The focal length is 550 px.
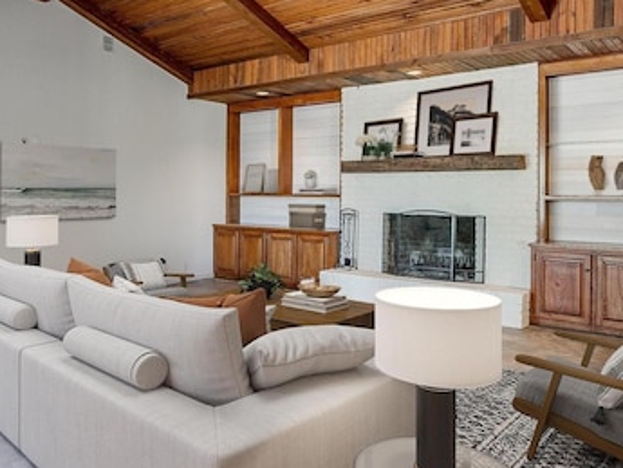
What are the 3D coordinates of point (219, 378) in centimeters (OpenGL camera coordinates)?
(-33, -50, -194)

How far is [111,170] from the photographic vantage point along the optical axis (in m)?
6.91

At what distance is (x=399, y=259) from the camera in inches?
269

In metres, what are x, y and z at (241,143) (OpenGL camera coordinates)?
(-1.12, 1.41, -8.49)

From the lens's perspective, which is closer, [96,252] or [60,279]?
[60,279]

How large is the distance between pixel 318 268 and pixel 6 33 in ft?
15.3

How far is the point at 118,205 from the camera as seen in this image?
7.05 metres

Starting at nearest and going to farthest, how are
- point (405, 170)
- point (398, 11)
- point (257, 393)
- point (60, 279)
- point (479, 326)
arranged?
point (479, 326) < point (257, 393) < point (60, 279) < point (398, 11) < point (405, 170)

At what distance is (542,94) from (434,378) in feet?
16.6

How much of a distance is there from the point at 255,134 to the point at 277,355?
260 inches

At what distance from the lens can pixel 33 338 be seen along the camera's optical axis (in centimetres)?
268

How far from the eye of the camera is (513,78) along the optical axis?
606cm

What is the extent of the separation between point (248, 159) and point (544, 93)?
13.6 feet

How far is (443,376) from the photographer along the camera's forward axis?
1661 mm

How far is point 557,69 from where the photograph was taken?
5848mm

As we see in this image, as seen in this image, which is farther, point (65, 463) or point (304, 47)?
point (304, 47)

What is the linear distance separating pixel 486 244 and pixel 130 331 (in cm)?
491

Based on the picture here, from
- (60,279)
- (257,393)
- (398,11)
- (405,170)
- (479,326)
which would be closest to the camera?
(479,326)

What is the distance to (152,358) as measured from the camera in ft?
6.55

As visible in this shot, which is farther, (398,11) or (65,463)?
(398,11)

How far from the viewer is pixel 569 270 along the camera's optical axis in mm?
5759

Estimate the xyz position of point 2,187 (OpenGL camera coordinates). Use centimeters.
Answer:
(-343, 52, -570)

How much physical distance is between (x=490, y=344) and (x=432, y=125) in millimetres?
5161
